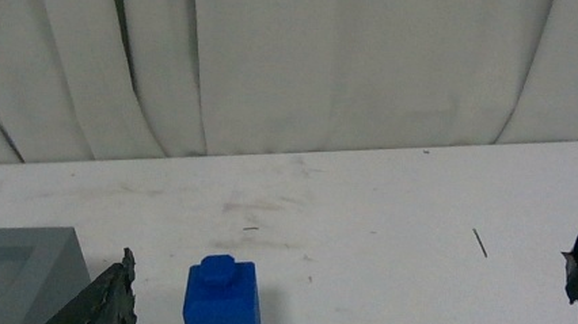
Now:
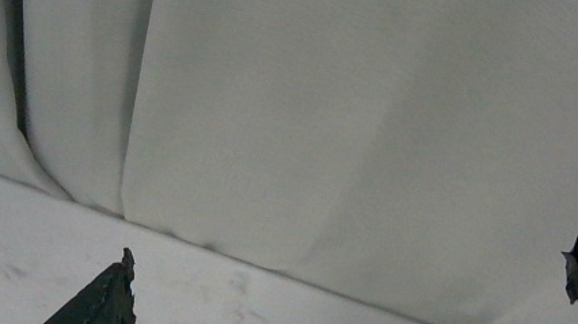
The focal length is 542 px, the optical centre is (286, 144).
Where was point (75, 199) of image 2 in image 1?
[171, 155]
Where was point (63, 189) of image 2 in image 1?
[162, 147]
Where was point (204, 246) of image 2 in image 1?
[263, 151]
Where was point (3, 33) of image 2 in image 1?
[119, 18]
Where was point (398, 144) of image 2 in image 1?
out of view
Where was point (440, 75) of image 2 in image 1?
out of view
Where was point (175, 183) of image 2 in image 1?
[234, 93]
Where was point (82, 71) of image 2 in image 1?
[165, 27]
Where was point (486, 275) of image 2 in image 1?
[439, 73]
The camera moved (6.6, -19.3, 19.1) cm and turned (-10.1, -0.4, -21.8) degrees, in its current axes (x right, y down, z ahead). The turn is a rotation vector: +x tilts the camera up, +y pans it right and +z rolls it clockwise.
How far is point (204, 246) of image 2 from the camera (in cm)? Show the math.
Same point in image 1: (263, 151)
Lens distortion: small
Without the rotation = (263, 151) rotated by (10.1, 0.4, 21.8) degrees = (284, 48)
Parallax in y = 48 − 246 = -198 px
Pixels from centre = 48 − 144 = -96 px
Depth = (focal length × move down − pixels from centre × move ahead) ÷ parallax = (542 × (-19.3) − (-96) × 19.1) ÷ (-198) = (-10460.6 − (-1833.6)) ÷ (-198) = -8627 ÷ (-198) = 43.6 cm
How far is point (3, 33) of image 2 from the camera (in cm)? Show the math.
Same point in image 1: (119, 18)
Lens distortion: small
Without the rotation = (119, 18) rotated by (10.1, 0.4, 21.8) degrees = (193, -143)
Parallax in x = 193 − 3 = 190 px
Pixels from centre = 193 − 286 = -93 px
Depth = (focal length × move right − pixels from centre × move ahead) ÷ parallax = (542 × 6.6 − (-93) × 19.1) ÷ 190 = (3577.2 − (-1776.3)) ÷ 190 = 5353.5 ÷ 190 = 28.2 cm
